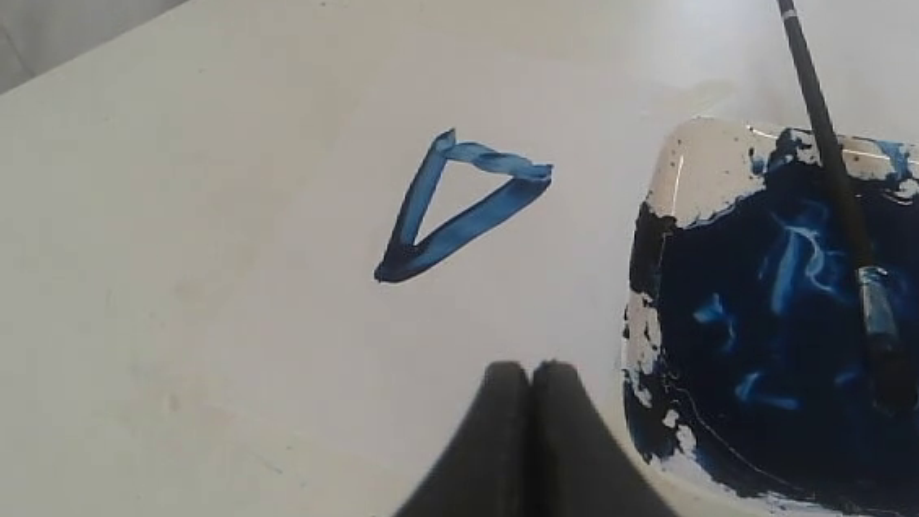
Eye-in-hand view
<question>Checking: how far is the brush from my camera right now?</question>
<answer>15.6 inches.</answer>
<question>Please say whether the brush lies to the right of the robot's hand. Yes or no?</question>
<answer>Yes.</answer>
